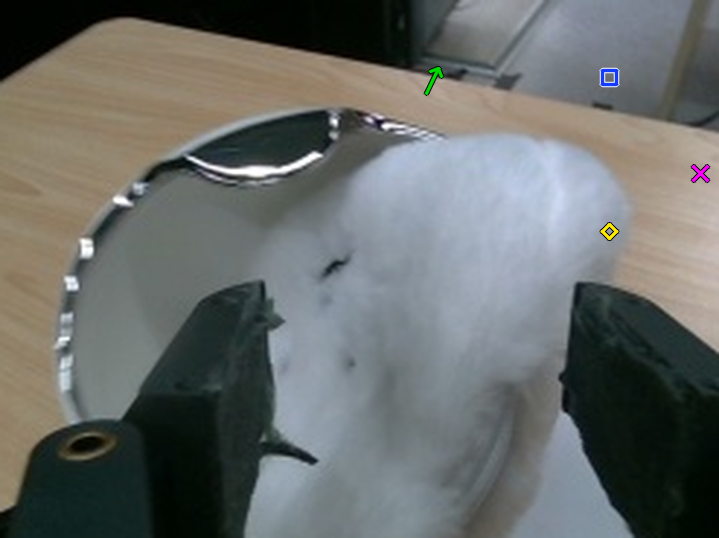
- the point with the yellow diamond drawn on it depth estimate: 125 millimetres
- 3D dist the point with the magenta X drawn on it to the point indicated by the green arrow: 1443 millimetres
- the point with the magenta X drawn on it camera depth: 324 millimetres
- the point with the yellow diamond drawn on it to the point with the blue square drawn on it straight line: 1663 millimetres
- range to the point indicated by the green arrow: 1685 millimetres
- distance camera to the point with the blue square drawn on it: 1607 millimetres
